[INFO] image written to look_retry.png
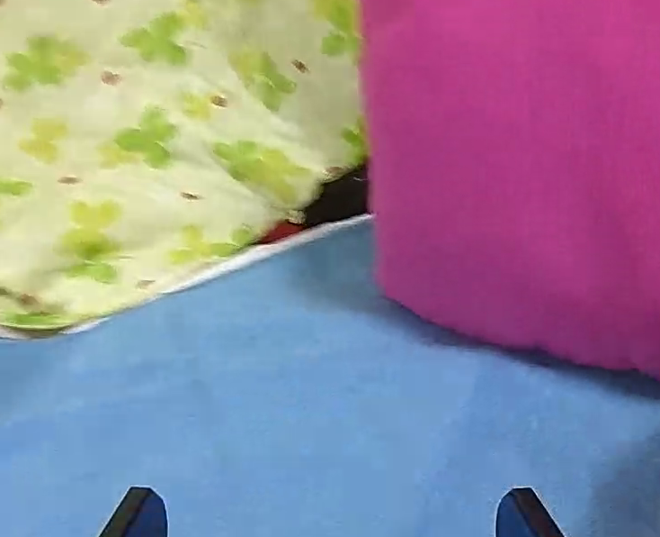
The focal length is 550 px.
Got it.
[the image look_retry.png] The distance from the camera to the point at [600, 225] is 30.8 centimetres.
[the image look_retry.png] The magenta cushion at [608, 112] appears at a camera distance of 28.5 centimetres.
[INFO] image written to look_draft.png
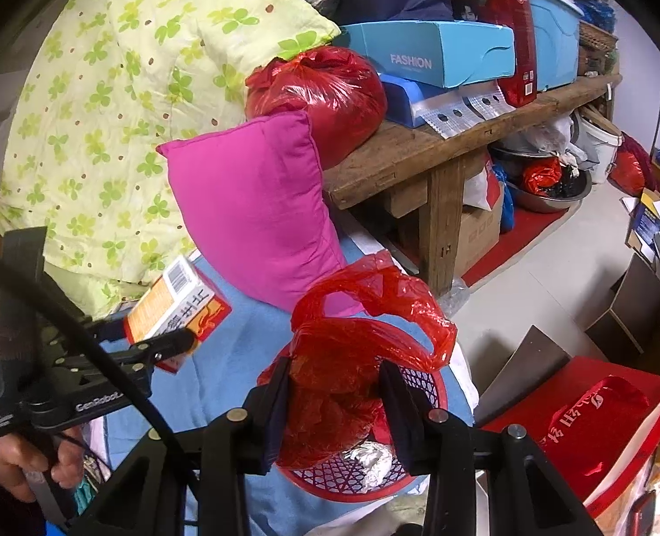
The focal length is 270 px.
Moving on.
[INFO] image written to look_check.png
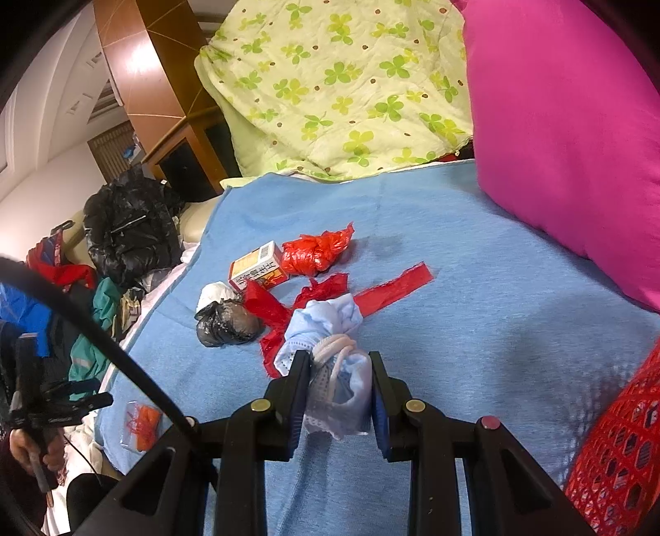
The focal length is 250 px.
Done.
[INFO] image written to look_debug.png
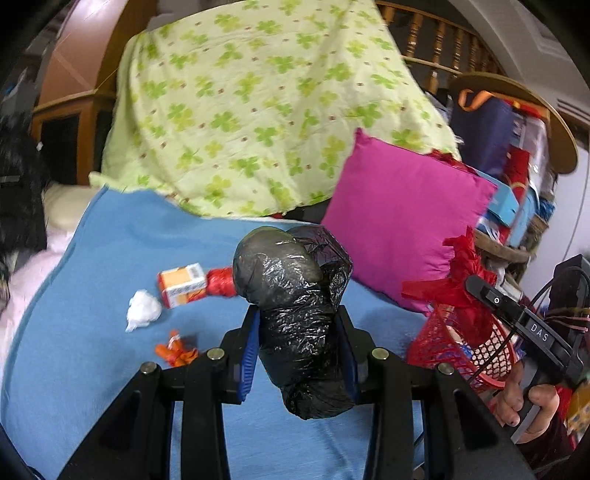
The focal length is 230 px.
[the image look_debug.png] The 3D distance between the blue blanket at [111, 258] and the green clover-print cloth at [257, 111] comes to 82.1 centimetres.
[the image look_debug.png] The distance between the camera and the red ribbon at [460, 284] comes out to 17.6 centimetres.
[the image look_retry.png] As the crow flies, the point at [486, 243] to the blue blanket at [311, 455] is 19.1 centimetres.
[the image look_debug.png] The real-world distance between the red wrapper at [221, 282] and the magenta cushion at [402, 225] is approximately 38.9 centimetres.
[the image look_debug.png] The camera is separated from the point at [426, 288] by 21.0 centimetres.
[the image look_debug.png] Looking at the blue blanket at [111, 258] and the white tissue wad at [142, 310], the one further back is the blue blanket.
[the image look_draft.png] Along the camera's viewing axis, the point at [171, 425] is 48.9 centimetres out.
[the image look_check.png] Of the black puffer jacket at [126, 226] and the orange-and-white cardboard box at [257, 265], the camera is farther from the black puffer jacket.
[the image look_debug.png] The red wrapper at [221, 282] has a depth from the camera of 39.3 centimetres.
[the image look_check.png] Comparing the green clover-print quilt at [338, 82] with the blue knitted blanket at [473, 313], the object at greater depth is the green clover-print quilt.
